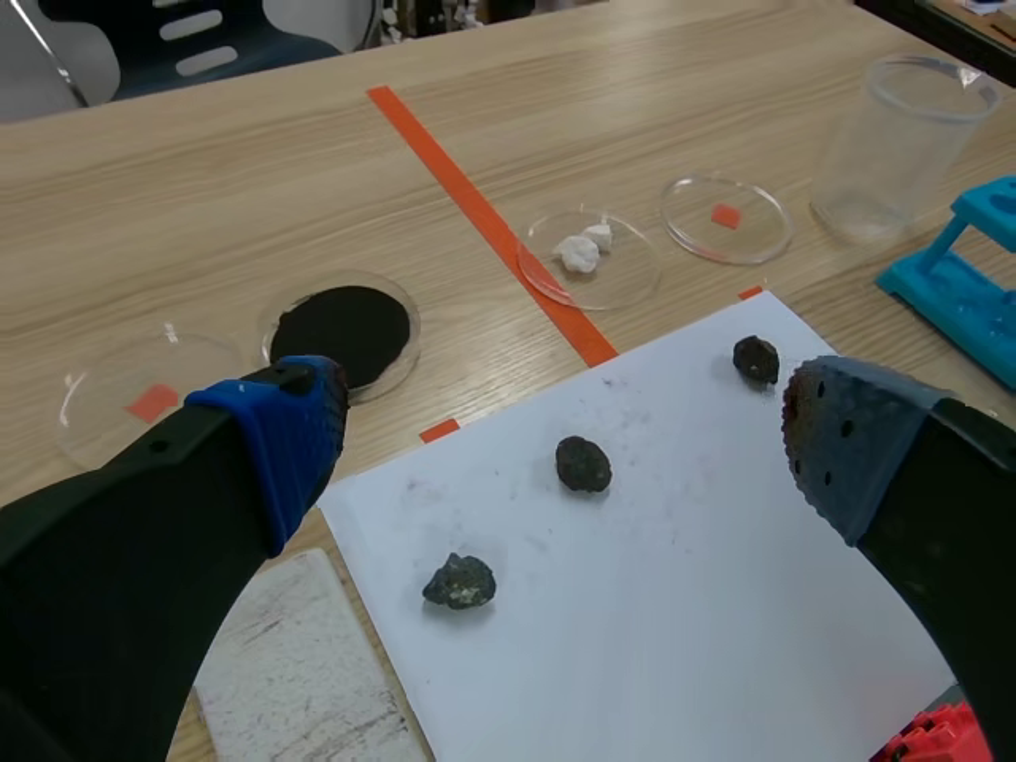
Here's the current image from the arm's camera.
Input: depth of the small dark brown rock at <756, 357>
A) 20.3cm B) 56.7cm C) 94.7cm D) 33.9cm
Output: D)
Input: The small dark brown rock at <756, 357>: how wide?
A) 2.3cm B) 1.1cm
Output: A)
